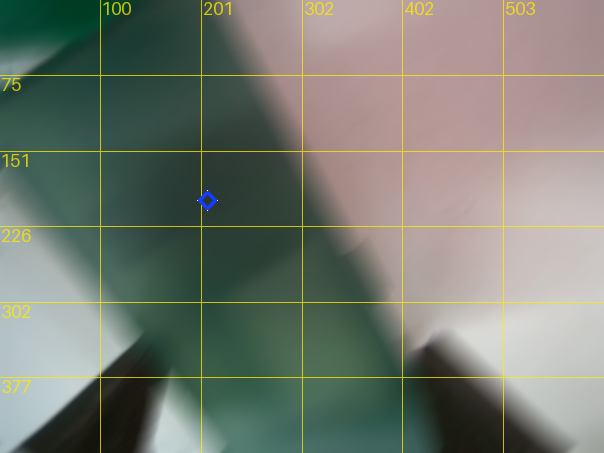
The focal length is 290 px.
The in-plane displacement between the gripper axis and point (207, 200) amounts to 1.0in to the left and 2.0in up.
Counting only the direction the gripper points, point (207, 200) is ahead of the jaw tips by 0.3in.
